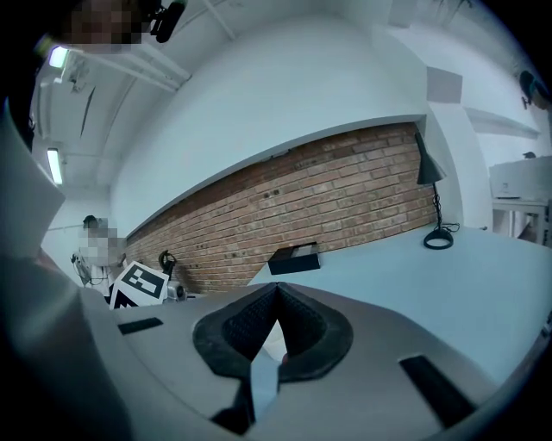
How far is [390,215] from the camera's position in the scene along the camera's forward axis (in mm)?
629

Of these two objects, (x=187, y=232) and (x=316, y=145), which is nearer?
(x=316, y=145)

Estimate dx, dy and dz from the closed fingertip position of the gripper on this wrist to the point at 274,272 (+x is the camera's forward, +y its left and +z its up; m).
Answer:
(0.542, 0.004, -0.222)

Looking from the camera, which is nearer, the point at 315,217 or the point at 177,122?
the point at 315,217

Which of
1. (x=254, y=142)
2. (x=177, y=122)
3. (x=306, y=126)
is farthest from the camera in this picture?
(x=177, y=122)

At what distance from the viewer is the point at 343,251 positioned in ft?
2.218

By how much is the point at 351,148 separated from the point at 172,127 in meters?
1.572

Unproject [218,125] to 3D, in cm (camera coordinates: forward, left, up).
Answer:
(74.7, 40.7, 66.5)

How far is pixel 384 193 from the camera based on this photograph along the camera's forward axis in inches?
24.76

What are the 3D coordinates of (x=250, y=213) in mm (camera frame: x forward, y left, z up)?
(894, 183, 47)

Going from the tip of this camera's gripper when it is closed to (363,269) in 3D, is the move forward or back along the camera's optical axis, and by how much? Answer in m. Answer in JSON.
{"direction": "forward", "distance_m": 0.345}

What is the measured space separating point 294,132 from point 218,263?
112.2 centimetres

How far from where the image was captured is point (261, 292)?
0.311ft

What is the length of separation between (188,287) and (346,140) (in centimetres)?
200.3

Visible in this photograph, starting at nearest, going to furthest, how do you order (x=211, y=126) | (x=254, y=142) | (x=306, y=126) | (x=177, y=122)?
(x=306, y=126) < (x=254, y=142) < (x=211, y=126) < (x=177, y=122)

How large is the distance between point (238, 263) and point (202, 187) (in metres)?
0.663

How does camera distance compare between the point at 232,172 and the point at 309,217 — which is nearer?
the point at 309,217

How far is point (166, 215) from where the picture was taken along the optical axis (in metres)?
1.217

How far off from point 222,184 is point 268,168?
39.3 centimetres

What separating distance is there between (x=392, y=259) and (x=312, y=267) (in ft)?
1.165

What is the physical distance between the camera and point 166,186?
38.54 inches

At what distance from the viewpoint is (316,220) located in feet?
2.520

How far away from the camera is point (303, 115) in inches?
23.23

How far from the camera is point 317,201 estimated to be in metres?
0.754

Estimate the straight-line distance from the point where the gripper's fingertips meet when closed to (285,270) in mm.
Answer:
562

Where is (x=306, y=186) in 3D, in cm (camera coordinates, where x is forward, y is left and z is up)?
(76.5, -18.2, 20.4)

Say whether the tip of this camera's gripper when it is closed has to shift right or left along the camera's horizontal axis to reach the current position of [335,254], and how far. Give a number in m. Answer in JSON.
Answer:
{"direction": "right", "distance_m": 0.335}
